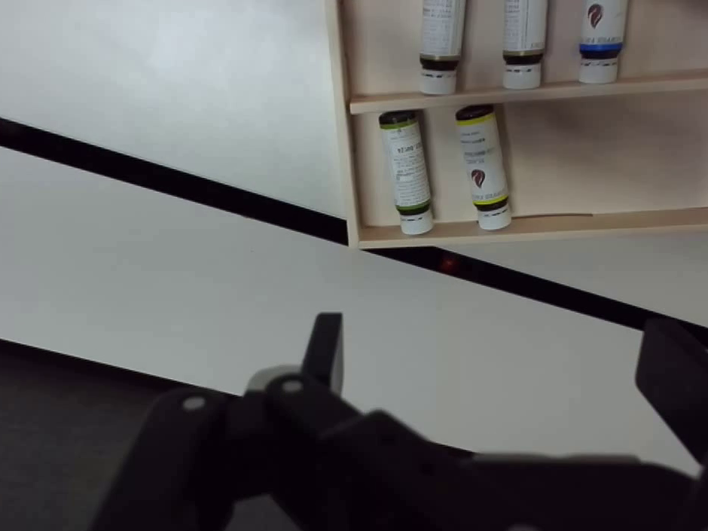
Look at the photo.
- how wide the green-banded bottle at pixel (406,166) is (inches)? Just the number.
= 0.9
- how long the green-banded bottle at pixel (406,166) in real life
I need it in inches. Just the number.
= 3.1
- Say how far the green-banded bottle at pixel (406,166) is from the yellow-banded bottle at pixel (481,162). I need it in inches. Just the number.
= 1.9
